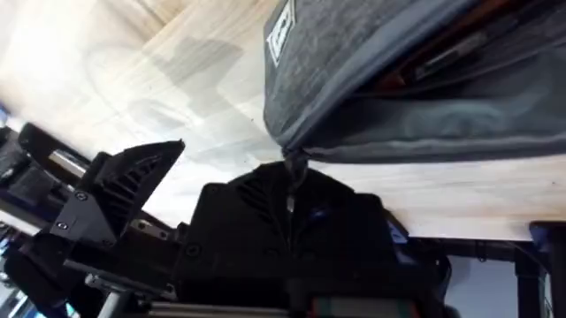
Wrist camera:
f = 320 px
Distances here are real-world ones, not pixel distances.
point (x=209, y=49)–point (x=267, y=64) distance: 77 millimeters
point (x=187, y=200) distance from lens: 611 millimeters
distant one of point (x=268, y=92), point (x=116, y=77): point (x=116, y=77)
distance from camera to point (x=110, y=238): 217 millimeters
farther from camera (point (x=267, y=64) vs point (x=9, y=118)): point (x=9, y=118)
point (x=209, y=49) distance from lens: 256 millimeters
